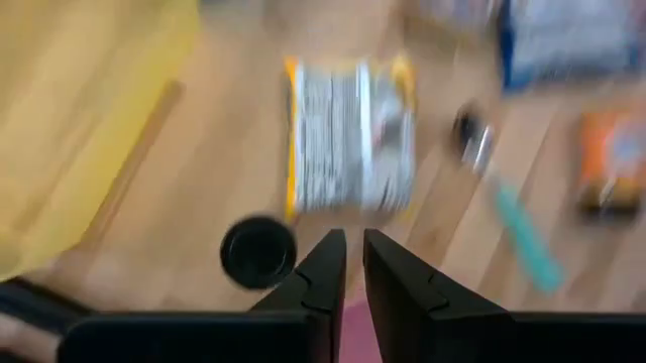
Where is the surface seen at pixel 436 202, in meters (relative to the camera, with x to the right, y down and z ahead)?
(0.105, 0.017, 0.310)

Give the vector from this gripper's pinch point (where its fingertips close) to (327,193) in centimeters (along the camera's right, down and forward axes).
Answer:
(-0.9, -1.3, 14.5)

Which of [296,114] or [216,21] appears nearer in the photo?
[296,114]

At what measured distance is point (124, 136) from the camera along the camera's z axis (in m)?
0.277

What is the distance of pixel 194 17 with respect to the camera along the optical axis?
28.7cm

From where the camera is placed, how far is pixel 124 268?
10.77 inches

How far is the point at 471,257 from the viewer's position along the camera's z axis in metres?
0.313

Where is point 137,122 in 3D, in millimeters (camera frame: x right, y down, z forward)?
(-161, -53, 278)

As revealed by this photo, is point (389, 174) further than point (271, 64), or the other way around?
point (271, 64)

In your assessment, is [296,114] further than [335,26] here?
No

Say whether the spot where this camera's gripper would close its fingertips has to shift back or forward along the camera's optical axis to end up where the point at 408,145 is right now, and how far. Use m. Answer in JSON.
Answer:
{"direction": "forward", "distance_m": 0.156}

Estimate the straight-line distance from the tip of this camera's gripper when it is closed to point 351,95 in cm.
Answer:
17.7

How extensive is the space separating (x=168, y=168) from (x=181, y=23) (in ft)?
0.422

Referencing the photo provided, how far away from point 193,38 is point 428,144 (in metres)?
0.234

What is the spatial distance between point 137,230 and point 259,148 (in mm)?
124

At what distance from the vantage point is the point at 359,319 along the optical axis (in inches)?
11.55

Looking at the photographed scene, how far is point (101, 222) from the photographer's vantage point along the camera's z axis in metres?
0.272

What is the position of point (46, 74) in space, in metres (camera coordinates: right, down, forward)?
(-0.233, -0.093, 0.270)

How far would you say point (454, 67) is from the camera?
0.317 metres

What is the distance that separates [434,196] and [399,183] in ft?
0.213

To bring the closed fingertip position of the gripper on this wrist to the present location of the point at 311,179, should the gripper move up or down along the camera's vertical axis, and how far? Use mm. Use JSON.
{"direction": "up", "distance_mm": 23}

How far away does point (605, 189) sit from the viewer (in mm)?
295

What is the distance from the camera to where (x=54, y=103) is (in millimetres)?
270

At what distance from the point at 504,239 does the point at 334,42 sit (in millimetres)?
249

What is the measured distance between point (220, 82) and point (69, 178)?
0.150 meters
